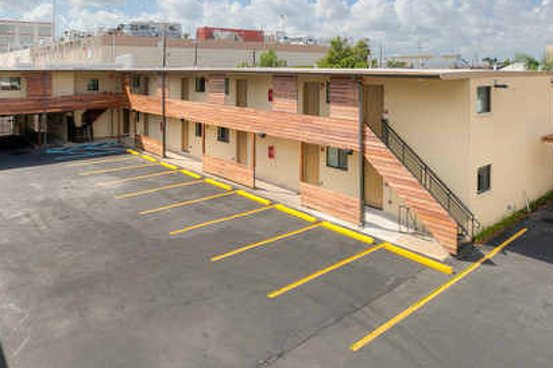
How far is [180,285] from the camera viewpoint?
12.3m

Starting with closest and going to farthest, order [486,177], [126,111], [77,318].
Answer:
[77,318], [486,177], [126,111]

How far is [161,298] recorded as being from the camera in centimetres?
1162

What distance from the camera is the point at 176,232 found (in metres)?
16.3

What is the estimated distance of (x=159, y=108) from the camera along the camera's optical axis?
2933 centimetres

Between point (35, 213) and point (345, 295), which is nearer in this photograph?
point (345, 295)

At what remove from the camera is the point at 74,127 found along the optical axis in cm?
3448

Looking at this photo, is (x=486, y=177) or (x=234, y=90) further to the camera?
(x=234, y=90)

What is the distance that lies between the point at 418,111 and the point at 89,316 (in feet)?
40.4

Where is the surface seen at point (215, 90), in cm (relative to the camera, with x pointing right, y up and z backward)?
(-335, 510, -2380)

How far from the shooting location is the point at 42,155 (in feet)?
97.7

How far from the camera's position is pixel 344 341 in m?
9.93

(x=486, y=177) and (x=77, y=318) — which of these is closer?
(x=77, y=318)

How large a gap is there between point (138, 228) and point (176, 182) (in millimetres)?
6919

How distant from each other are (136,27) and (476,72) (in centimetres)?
6433

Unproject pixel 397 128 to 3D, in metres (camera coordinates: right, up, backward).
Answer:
(4.58, 2.13, -16.80)

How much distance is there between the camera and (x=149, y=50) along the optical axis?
199 feet

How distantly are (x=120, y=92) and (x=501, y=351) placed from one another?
109 feet

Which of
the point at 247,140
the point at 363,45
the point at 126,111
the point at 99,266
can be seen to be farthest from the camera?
the point at 363,45

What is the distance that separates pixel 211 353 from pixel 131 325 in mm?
2197

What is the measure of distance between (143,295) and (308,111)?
38.3 feet

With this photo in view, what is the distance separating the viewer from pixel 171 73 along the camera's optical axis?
93.3 ft

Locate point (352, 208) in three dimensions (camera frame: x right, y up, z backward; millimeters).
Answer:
(2904, -884, -17152)
